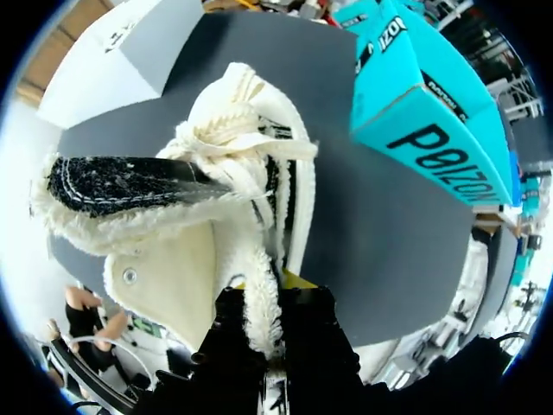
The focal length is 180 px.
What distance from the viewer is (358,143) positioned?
24.8cm

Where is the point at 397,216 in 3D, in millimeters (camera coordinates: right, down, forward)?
(196, 19, 253)

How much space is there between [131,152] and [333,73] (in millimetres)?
367

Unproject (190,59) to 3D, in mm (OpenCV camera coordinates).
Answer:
(-160, -270, 230)

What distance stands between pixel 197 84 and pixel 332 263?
35.0cm

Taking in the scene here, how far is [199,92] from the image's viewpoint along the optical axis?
232 mm

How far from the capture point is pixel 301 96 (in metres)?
0.243

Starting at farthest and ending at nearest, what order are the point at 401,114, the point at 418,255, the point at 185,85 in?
1. the point at 418,255
2. the point at 185,85
3. the point at 401,114

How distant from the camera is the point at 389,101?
14.5cm

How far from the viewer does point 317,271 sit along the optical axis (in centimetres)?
24.2

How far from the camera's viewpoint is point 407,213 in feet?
0.836

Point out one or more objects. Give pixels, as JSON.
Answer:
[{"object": "shoe", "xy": [200, 233]}]

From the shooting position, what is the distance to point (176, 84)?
9.01 inches

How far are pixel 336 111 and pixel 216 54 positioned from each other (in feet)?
0.777

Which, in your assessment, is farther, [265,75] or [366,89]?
[265,75]

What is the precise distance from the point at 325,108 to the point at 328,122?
2.5 centimetres

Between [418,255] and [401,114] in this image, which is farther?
[418,255]

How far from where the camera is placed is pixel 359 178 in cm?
24.8
